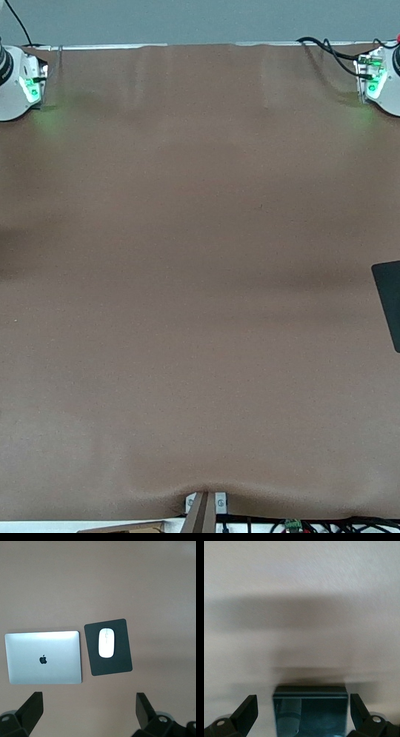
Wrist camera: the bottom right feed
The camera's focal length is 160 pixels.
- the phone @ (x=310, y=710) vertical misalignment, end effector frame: Down by 0.6 cm
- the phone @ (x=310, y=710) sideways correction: Right by 0.7 cm
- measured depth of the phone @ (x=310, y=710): 15.0 cm
